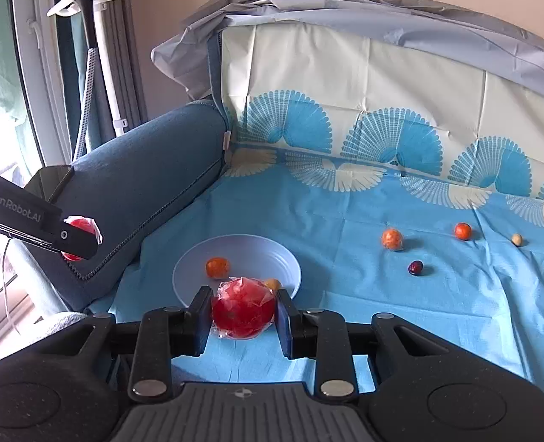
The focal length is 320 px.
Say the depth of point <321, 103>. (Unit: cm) 77.1
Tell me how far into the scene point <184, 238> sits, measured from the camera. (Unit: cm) 58.5
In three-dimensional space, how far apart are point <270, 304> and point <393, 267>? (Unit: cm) 44.3
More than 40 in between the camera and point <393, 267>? no
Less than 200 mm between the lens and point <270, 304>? yes
